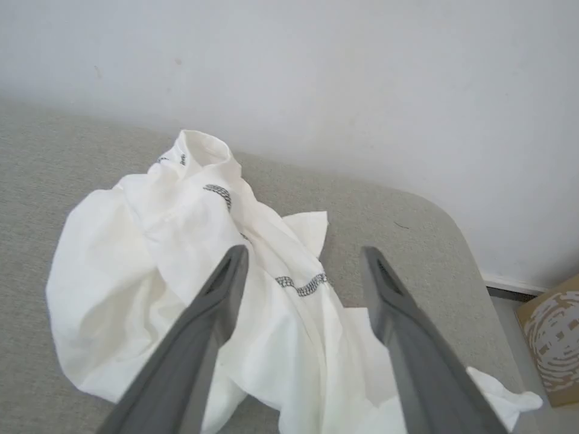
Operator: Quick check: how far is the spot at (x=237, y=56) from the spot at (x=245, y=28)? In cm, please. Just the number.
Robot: 4.0
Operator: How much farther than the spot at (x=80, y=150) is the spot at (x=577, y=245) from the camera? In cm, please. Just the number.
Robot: 29.7
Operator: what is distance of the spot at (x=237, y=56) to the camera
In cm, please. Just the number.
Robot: 41.0
